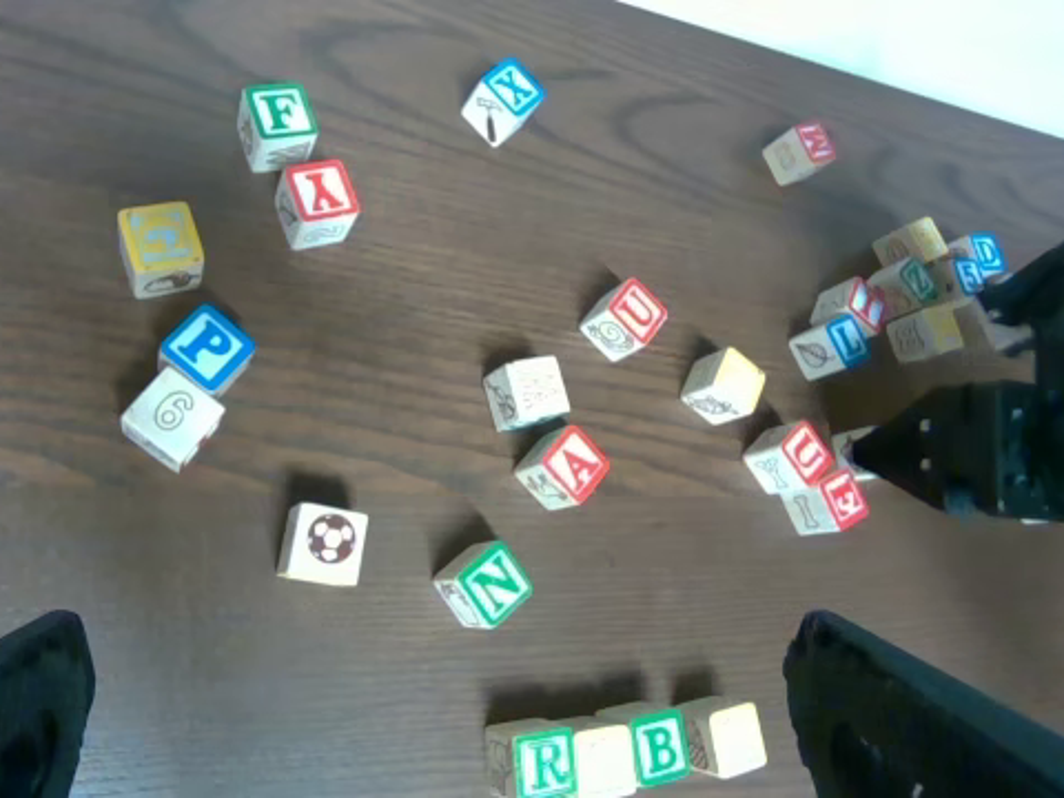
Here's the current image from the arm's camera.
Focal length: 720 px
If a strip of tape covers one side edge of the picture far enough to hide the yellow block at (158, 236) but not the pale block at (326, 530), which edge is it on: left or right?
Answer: left
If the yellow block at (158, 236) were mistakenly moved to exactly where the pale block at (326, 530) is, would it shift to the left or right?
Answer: right
